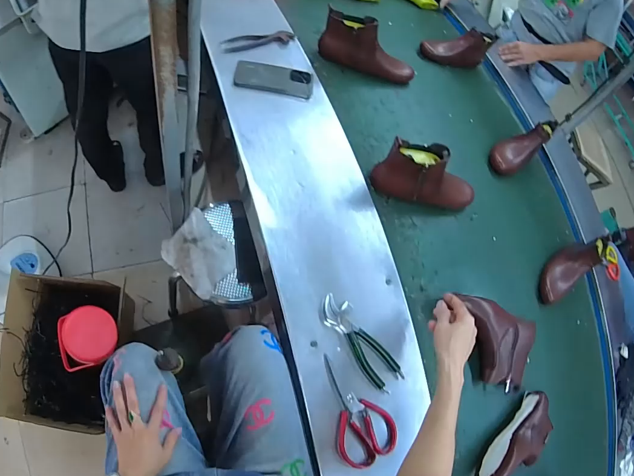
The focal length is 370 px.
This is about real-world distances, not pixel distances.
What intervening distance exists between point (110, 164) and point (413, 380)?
1212mm

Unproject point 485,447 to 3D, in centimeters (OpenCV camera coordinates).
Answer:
(37.8, 40.9, 62.3)

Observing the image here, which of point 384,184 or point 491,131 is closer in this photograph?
point 384,184

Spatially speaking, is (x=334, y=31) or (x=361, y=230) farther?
(x=334, y=31)

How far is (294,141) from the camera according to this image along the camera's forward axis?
0.71 meters

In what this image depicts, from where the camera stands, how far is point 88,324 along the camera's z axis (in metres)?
0.75

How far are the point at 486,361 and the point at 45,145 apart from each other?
177.9 cm

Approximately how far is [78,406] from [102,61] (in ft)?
3.38

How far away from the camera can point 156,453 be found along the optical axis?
0.43 metres

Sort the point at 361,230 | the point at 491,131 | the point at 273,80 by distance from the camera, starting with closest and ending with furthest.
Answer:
1. the point at 361,230
2. the point at 273,80
3. the point at 491,131

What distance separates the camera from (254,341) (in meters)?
0.56

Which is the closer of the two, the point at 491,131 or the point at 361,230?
the point at 361,230

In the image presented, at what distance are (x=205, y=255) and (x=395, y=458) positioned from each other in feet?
2.02

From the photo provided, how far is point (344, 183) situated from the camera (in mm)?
712

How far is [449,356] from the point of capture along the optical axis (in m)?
0.49

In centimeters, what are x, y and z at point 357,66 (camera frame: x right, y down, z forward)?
(12.3, -42.9, 87.4)

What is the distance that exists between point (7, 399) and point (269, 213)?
89.0 cm

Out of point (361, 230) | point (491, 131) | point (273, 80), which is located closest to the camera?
point (361, 230)

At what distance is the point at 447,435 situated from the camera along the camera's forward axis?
1.410 feet

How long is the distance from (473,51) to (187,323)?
1345 mm

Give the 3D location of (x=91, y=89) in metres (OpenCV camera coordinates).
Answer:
(-0.643, -0.461, 0.896)

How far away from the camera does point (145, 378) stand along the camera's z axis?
495mm

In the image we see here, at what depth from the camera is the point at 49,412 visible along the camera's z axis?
81.6 cm
